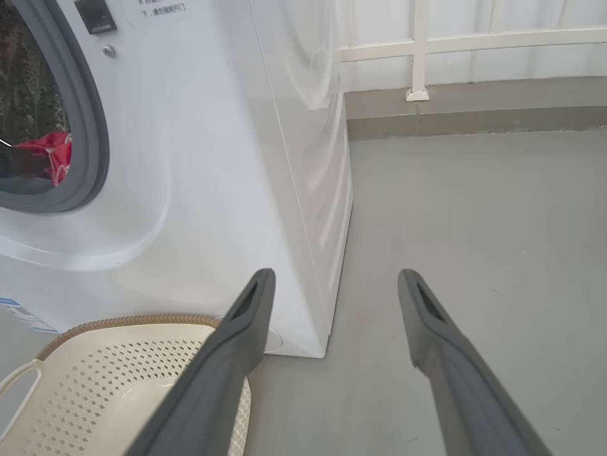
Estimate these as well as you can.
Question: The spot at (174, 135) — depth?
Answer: 228 mm

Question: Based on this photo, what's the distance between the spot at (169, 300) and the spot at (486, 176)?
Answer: 682 mm

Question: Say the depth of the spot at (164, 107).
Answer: 215 mm

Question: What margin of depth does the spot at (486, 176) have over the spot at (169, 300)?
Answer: 277 mm

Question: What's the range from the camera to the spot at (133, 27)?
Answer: 181 mm

